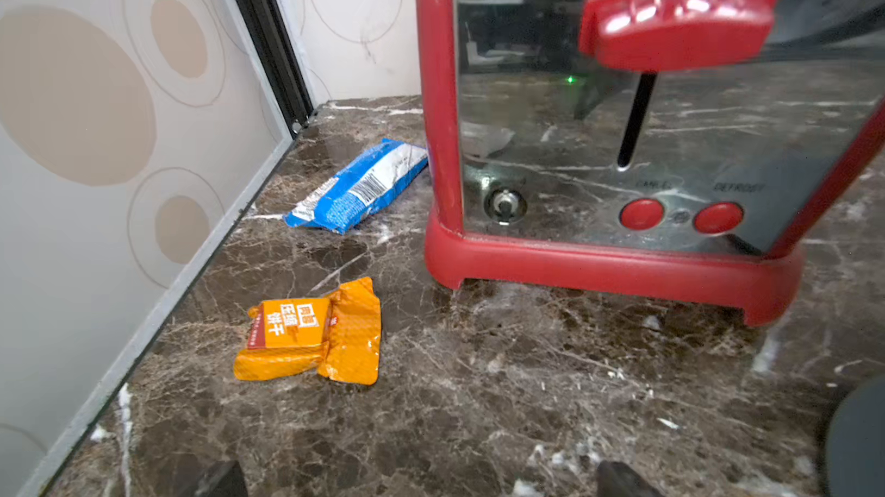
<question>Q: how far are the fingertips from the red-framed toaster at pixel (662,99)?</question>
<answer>The Euclidean distance from the gripper fingertips to the red-framed toaster at pixel (662,99) is 5.4 in.</answer>
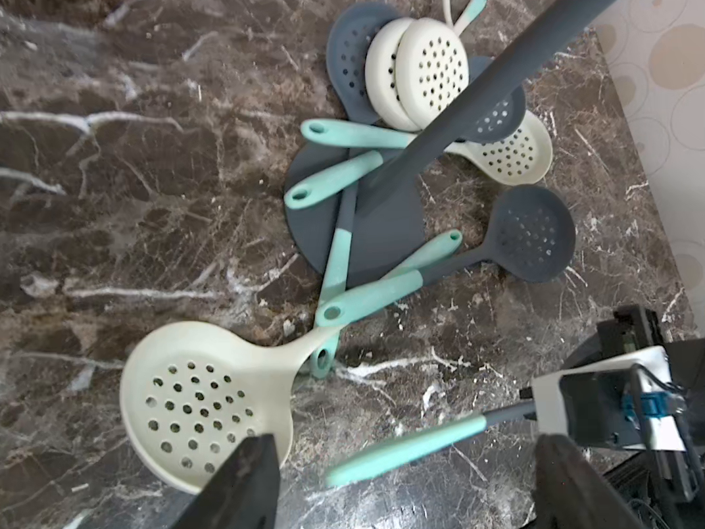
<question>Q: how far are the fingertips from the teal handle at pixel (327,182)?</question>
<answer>The Euclidean distance from the gripper fingertips to the teal handle at pixel (327,182) is 10.7 in.</answer>
